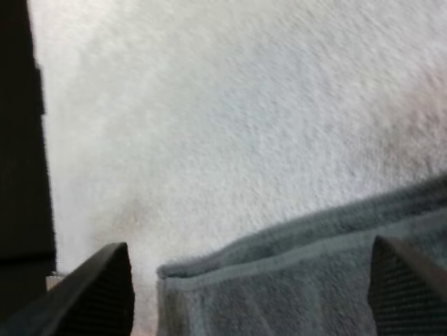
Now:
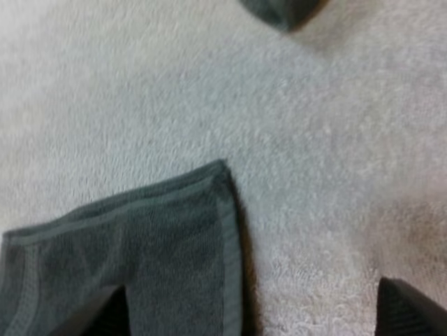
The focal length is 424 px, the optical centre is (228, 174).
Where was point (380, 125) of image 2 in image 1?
out of view
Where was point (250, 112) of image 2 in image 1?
out of view
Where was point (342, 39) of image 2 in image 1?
out of view
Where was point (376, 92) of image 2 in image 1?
out of view
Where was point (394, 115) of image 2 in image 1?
out of view
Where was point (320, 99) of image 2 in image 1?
out of view
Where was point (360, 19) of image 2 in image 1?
out of view
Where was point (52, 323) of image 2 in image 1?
out of view
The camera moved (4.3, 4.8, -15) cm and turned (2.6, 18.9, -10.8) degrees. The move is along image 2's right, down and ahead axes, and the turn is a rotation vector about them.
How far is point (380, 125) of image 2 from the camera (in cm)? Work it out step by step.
Match in image 1: out of view, so can't triangulate
Depth: about 26.6 cm
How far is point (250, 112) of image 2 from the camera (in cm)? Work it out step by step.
Match in image 1: out of view, so can't triangulate
Depth: about 31.7 cm
